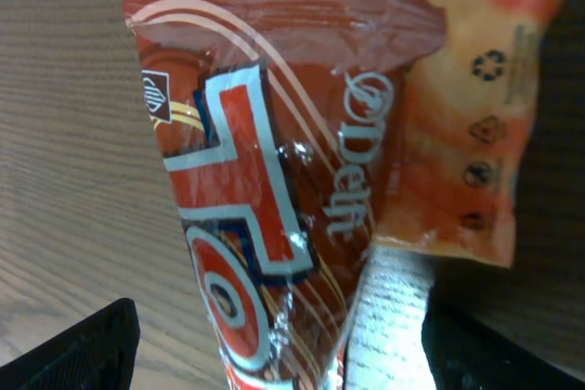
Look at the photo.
Is the duller orange packet at pixel (470,141) right of the gripper or left of it? Reply in plain English.
Answer:
The duller orange packet at pixel (470,141)? right.
the depth at the duller orange packet at pixel (470,141)? Reply in plain English.
Answer:
I'd say 0.059 m.
Which vertical adjustment, up or down in the camera picture, aims the jaws straight at the duller orange packet at pixel (470,141)? Reply in plain English.
Answer:
Up.
